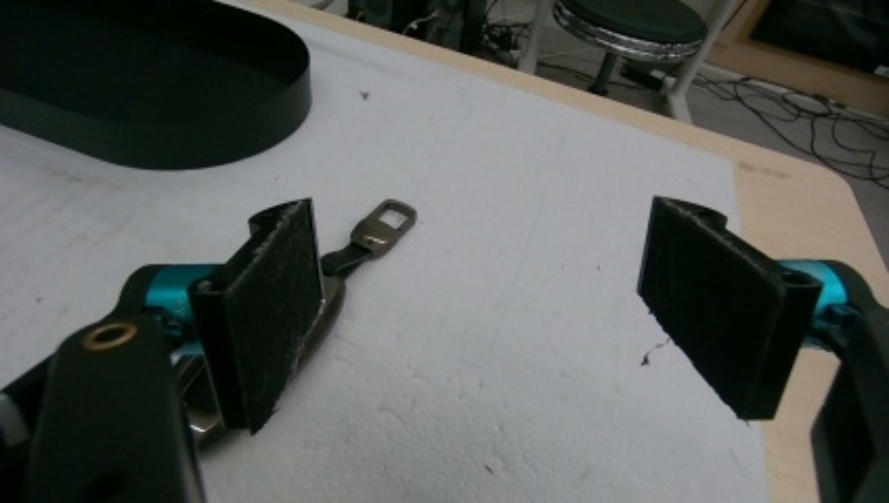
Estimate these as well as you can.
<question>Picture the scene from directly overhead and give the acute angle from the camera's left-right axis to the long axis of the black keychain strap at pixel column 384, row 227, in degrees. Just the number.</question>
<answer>63</answer>
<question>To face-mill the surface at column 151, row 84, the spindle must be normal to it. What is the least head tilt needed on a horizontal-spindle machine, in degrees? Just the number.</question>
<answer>90</answer>
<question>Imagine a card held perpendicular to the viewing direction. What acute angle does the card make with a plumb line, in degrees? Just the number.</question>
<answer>47</answer>
